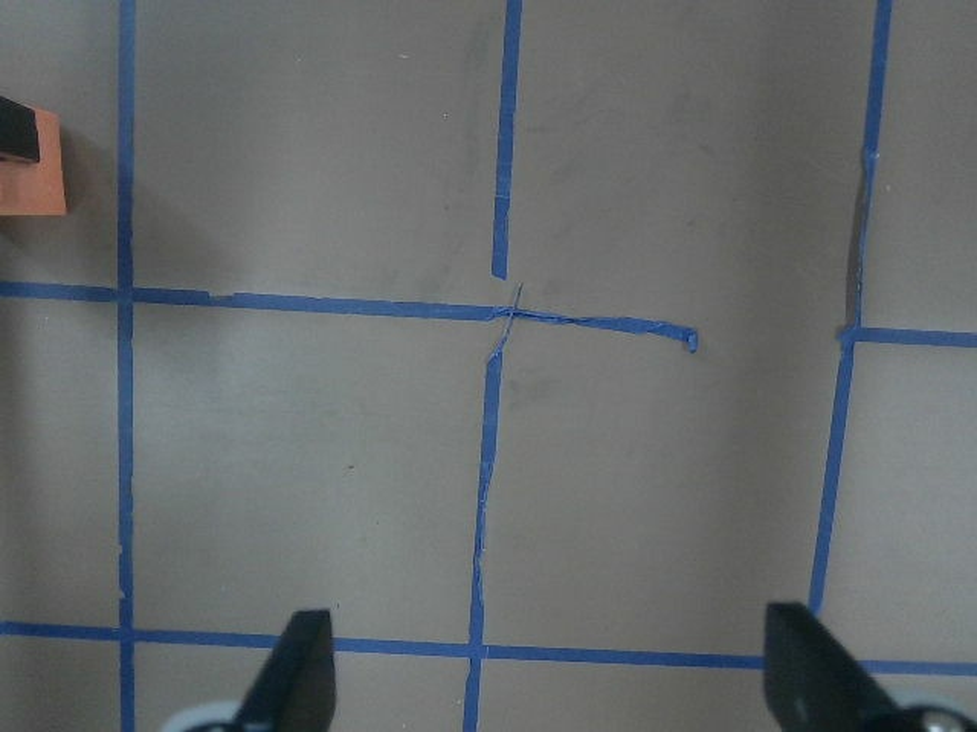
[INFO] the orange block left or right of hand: left
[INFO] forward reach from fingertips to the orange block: 0.268 m
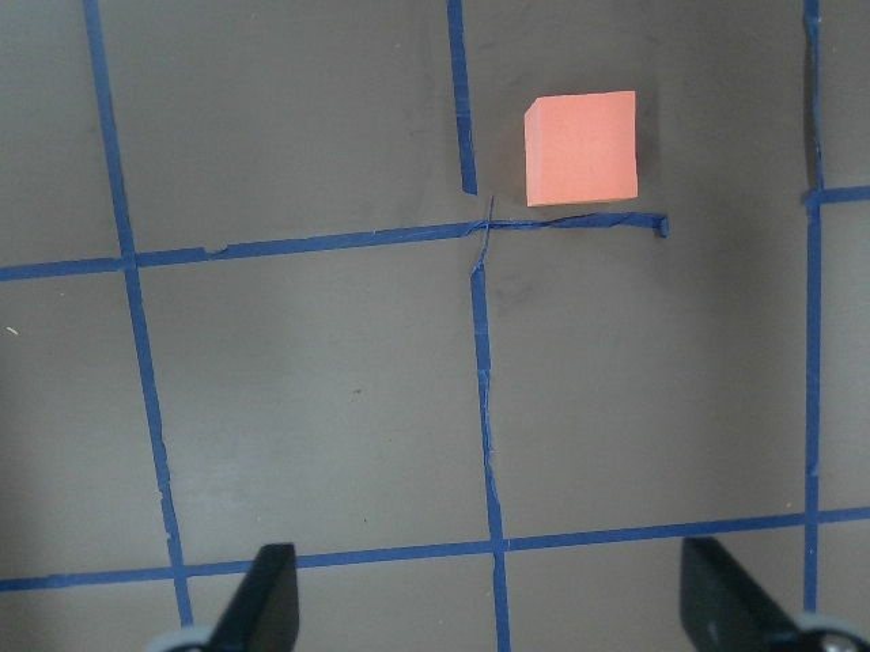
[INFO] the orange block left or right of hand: right
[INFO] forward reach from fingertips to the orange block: 0.234 m
